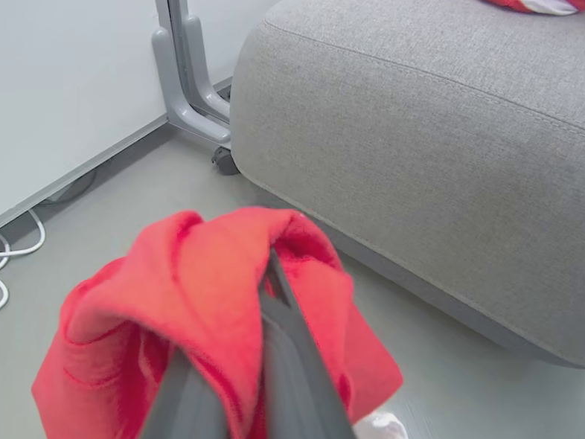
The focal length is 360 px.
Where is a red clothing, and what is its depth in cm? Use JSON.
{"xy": [169, 296], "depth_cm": 7.4}
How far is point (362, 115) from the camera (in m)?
0.379
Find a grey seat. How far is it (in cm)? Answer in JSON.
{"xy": [496, 140], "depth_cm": 31.1}
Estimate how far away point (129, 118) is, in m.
0.707
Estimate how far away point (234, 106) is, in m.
0.517
